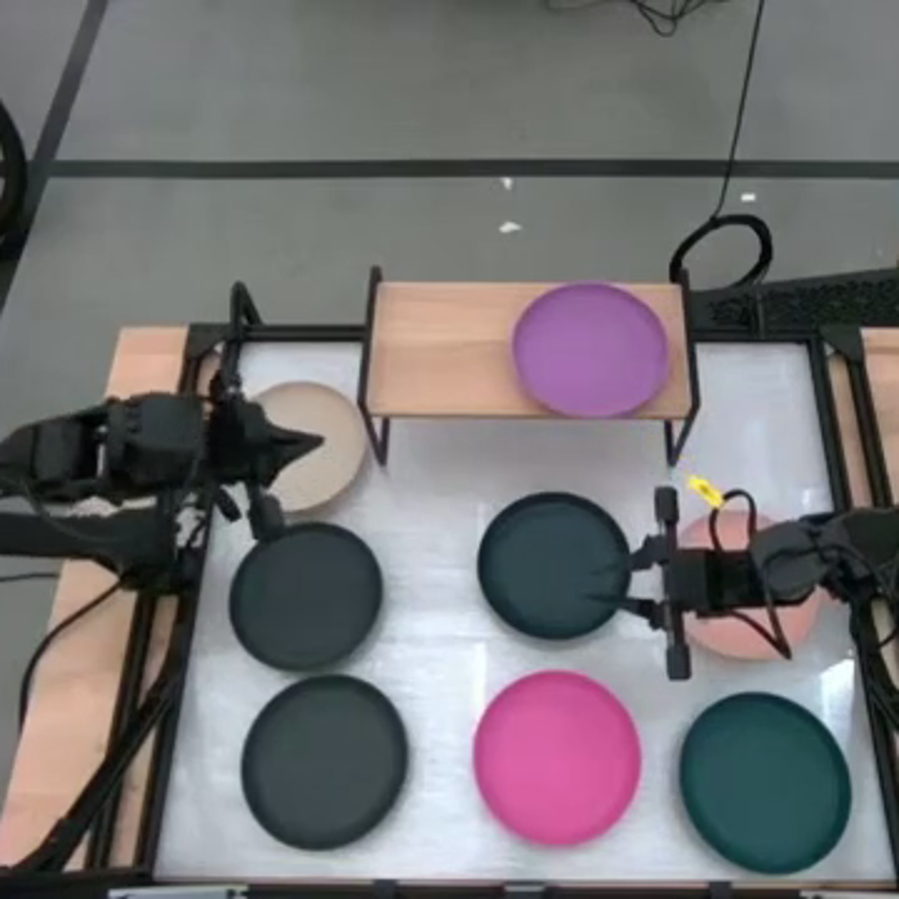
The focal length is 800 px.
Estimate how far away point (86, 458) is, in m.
0.71
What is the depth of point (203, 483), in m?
0.78
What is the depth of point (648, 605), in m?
0.73
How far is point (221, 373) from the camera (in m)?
0.81
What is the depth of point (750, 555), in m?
0.74
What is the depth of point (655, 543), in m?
0.75
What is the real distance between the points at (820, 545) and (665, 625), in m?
0.16
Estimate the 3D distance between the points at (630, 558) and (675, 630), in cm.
7.8
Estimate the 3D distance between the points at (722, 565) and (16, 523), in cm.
73.6
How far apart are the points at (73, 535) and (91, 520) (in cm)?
2.5
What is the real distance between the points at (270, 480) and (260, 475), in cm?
2.6
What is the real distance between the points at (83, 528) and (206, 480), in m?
0.22
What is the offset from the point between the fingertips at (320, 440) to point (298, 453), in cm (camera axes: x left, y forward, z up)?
1.6, -3.3, -1.4
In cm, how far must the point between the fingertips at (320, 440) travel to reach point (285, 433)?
4.5
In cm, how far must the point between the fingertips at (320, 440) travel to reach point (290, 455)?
4.9
